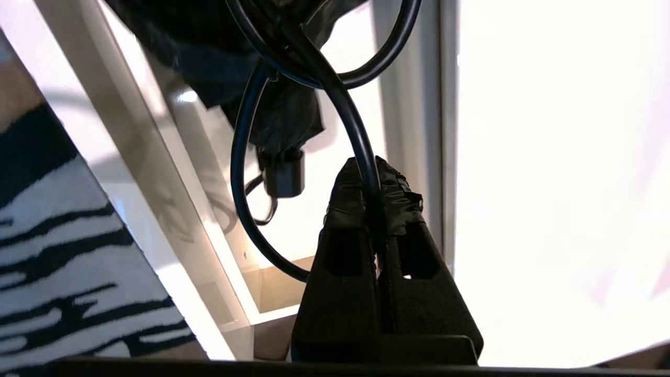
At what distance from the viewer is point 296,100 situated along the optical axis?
0.239m

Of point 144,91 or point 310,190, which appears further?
point 310,190

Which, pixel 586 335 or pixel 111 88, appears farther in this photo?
pixel 586 335

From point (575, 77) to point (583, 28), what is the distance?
2.6 centimetres

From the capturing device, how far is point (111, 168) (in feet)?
0.577

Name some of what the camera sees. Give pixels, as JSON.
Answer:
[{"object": "thin black looped cable", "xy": [241, 173]}]

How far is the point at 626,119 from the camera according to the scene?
210mm

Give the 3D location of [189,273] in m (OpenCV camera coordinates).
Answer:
(-0.096, 0.055, 0.221)

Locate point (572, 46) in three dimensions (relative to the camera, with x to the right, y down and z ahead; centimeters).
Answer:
(12.7, -7.6, 17.8)

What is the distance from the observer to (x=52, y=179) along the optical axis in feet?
1.872

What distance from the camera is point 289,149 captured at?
0.278 meters

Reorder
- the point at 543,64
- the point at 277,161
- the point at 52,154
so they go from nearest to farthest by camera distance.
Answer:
the point at 543,64 < the point at 277,161 < the point at 52,154

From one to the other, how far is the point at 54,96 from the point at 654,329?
1.825ft

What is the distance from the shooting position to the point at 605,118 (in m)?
0.206

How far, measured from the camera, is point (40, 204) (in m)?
0.585

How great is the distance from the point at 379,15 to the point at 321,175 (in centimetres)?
14.9

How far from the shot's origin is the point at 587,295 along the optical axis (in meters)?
0.302

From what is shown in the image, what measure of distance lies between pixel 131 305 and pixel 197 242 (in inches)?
24.47
